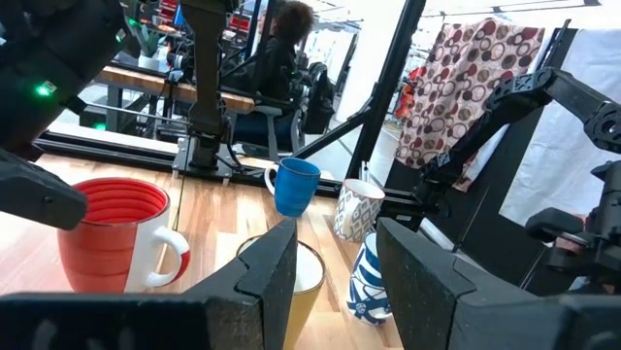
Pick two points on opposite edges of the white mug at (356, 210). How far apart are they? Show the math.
True size ~ 11.8 cm
Edge pixels: (347, 240), (366, 183)
Apparent size = sqrt((366 - 347)**2 + (240 - 183)**2) = 60 px
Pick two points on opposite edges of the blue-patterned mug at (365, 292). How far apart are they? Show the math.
True size ~ 10.0 cm
Edge pixels: (358, 253), (372, 324)
Apparent size = sqrt((372 - 358)**2 + (324 - 253)**2) = 72 px
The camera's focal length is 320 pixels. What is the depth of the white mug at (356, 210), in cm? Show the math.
Distance from the camera = focal length * true size / apparent size = 320 * 11.8 / 60 = 62.9 cm
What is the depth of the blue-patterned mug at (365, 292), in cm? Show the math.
Distance from the camera = focal length * true size / apparent size = 320 * 10.0 / 72 = 44.4 cm
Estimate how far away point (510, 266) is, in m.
2.022
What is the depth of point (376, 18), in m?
4.116
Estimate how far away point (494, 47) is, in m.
2.210
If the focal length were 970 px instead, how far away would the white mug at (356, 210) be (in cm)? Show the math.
Distance from the camera = focal length * true size / apparent size = 970 * 11.8 / 60 = 190.8 cm
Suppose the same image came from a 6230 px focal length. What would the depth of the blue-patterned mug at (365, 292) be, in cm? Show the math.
Distance from the camera = focal length * true size / apparent size = 6230 * 10.0 / 72 = 865.3 cm
